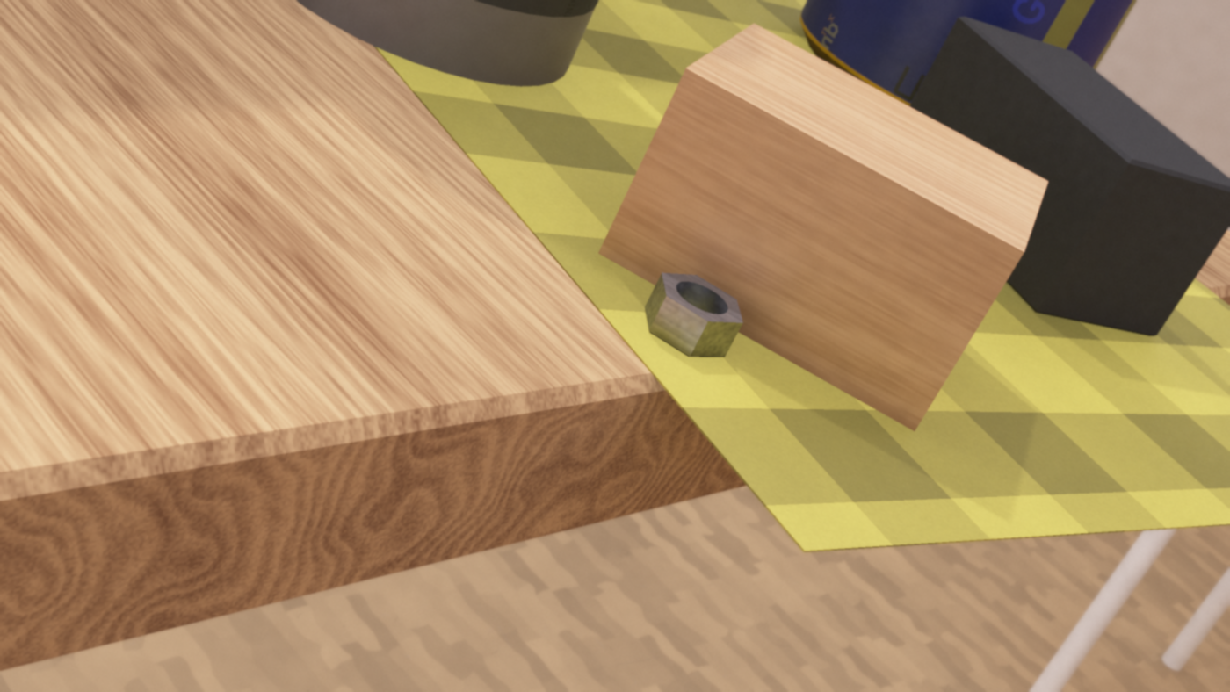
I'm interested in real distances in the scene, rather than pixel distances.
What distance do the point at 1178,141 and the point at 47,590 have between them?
253mm

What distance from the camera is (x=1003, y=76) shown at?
1.143 ft

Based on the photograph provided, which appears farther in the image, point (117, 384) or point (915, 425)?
point (915, 425)

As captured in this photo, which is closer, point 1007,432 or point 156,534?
point 156,534

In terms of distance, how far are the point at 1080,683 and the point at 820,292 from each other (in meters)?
1.960

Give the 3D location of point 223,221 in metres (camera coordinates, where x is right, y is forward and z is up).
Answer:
(-0.053, 0.228, 0.017)

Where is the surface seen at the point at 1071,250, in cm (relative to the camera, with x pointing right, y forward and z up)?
(8.9, 32.5, 1.9)

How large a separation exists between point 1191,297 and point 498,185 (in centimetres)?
18.9

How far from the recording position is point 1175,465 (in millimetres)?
295

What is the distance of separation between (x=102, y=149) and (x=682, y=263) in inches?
3.53

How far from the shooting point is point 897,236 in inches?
9.94

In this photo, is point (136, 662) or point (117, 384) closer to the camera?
point (117, 384)

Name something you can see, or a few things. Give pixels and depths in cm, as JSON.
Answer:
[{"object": "block", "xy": [828, 219], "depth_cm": 25.5}]

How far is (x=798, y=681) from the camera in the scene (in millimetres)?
1843

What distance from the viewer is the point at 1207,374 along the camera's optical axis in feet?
1.129

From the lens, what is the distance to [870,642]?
1.969 meters

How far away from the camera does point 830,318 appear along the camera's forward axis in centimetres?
26.0

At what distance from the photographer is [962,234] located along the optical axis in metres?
0.249
